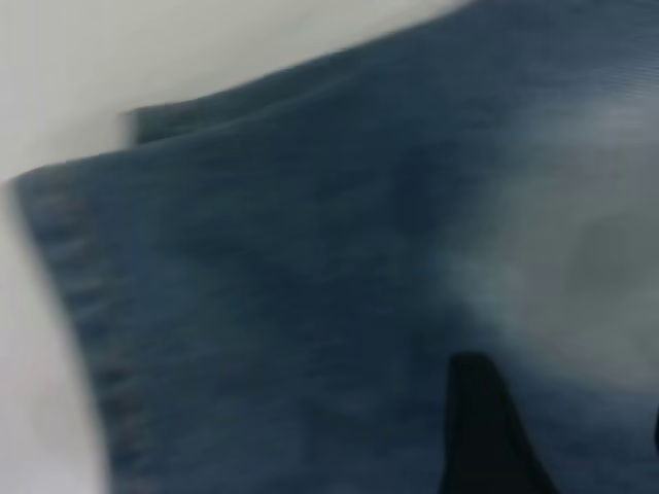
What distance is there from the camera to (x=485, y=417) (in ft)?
0.338

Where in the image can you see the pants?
(309,268)

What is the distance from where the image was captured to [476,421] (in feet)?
0.330

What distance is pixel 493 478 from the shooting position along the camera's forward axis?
85mm
